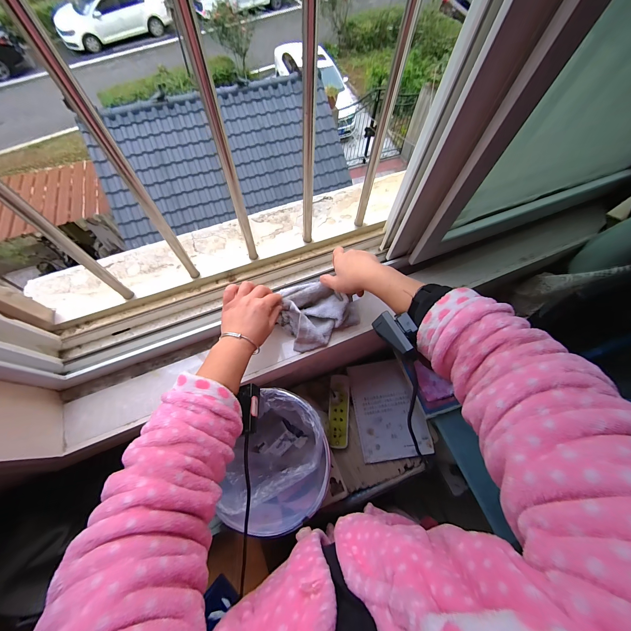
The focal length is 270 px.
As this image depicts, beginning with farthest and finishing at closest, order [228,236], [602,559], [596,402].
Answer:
[228,236], [596,402], [602,559]

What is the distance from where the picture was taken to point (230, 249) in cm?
61.6

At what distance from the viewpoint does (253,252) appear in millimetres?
578

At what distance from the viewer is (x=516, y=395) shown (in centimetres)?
22.5

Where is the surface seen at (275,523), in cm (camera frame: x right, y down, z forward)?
(-6.9, 36.0, 46.8)

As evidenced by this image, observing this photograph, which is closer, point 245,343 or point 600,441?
point 600,441

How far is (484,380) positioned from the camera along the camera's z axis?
26.0 cm

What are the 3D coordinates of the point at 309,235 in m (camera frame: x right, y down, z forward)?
(-0.014, -0.175, 0.592)

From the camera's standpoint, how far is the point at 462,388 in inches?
11.61

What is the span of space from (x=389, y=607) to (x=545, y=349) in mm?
237

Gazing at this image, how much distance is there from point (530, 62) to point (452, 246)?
34.8cm

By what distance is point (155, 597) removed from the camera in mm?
193

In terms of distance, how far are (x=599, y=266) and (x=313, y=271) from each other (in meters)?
0.66

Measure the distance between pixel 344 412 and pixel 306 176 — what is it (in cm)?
58.6

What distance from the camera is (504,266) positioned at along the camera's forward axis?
1.996ft

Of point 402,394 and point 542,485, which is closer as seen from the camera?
point 542,485

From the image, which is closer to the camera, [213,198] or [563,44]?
[563,44]

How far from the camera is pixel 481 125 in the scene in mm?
330

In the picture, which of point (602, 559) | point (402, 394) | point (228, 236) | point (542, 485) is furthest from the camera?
point (402, 394)

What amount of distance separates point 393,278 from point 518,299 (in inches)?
19.51

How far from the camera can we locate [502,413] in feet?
0.75

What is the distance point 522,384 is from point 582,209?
0.77m

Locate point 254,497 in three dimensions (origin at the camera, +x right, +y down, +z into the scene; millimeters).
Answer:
(-104, 314, 466)
